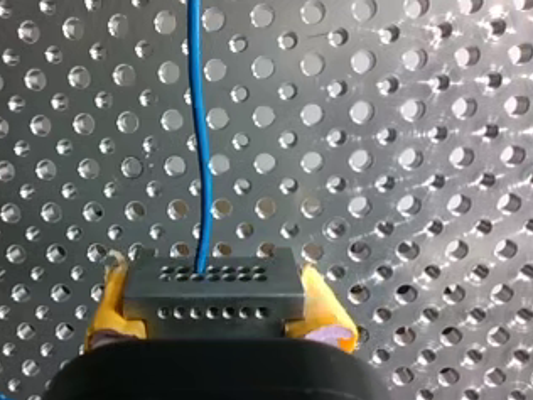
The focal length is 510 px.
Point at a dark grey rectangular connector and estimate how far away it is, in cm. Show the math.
Location: (235, 301)
Edge pixels: (125, 292), (302, 292)
Size in pixels = 302 - 125 = 177 px
Actual size ≈ 4.1 cm
Depth = focal length · actual size / size in pixels = 510 · 4.1 / 177 = 11.8 cm
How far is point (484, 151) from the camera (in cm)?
21.0
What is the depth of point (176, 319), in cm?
11.8
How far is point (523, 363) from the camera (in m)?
0.228
